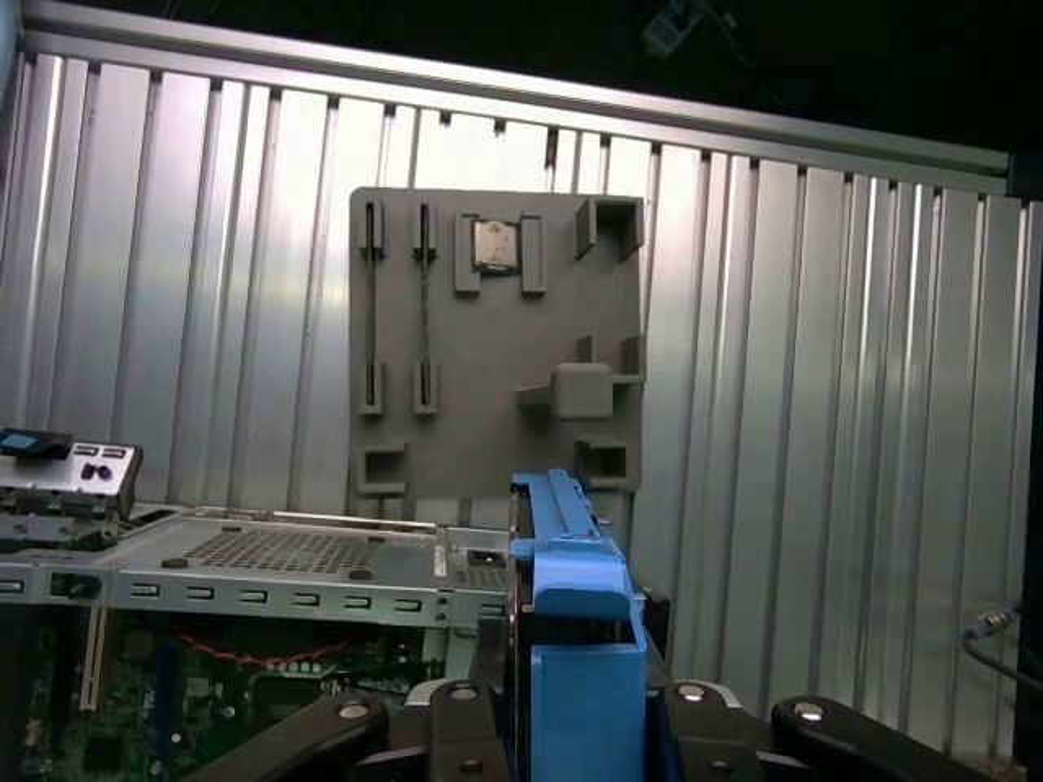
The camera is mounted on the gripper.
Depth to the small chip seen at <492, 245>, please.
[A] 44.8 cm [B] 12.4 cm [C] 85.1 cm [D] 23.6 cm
A
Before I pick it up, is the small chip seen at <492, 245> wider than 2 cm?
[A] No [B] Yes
B
